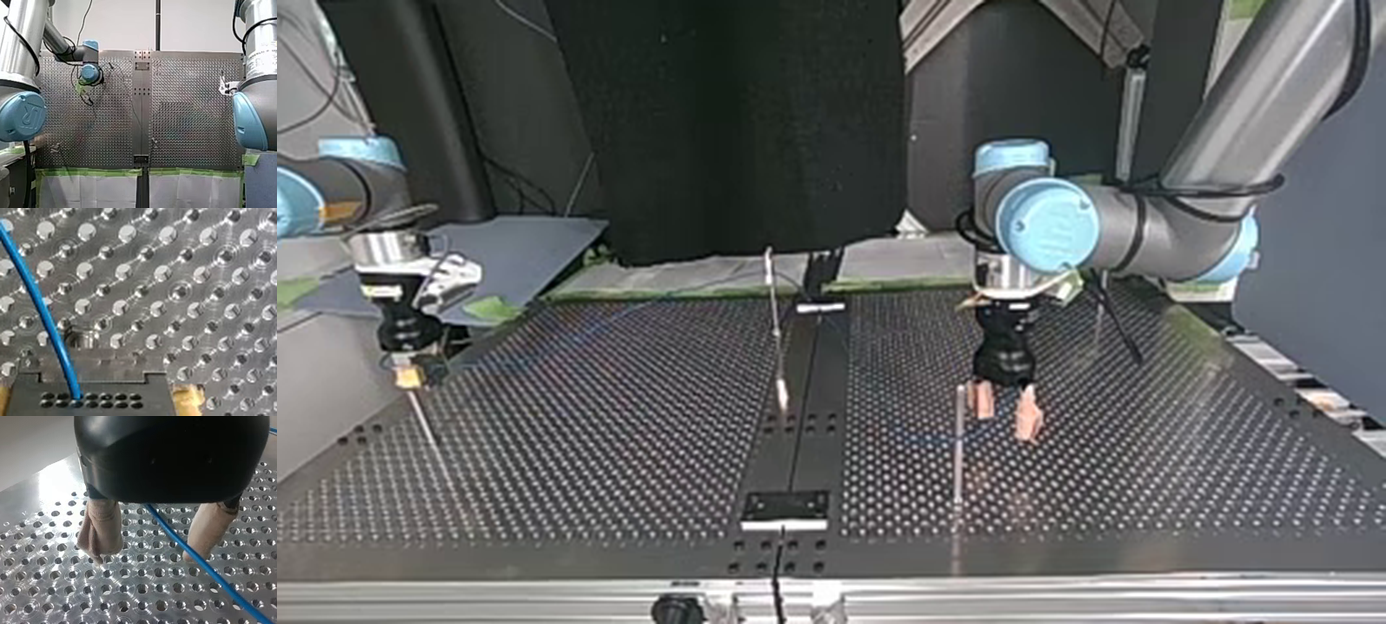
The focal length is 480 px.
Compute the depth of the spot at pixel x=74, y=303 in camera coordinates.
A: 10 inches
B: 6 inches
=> A
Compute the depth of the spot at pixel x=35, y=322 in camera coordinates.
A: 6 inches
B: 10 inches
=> B
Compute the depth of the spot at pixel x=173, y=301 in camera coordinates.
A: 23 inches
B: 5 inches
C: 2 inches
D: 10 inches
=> D
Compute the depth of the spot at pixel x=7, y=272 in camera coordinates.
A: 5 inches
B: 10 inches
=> B
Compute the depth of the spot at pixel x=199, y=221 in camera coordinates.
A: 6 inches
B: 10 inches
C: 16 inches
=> B
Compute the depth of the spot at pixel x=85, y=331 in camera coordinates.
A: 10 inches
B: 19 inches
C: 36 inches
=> A
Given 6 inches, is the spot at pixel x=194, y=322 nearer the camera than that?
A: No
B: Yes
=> A
